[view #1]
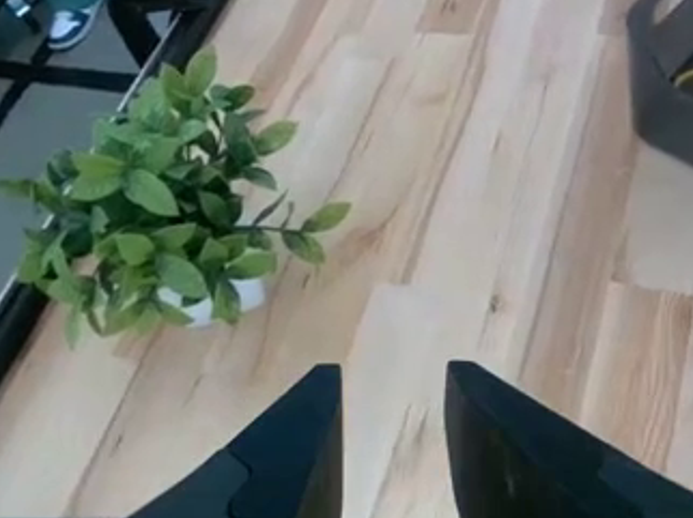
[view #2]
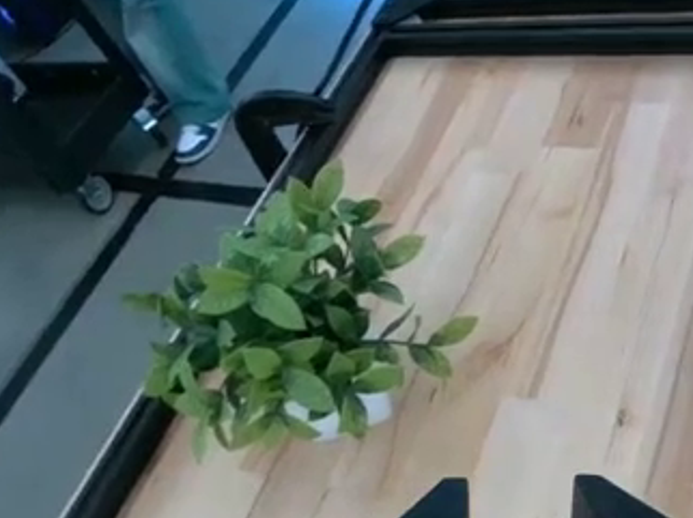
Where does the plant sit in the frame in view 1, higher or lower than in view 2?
Higher
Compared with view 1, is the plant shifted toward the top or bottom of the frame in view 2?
Bottom
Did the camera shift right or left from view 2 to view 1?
Right
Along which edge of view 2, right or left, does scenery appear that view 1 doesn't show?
Left
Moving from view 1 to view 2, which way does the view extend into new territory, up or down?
Up
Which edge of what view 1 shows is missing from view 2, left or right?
Right
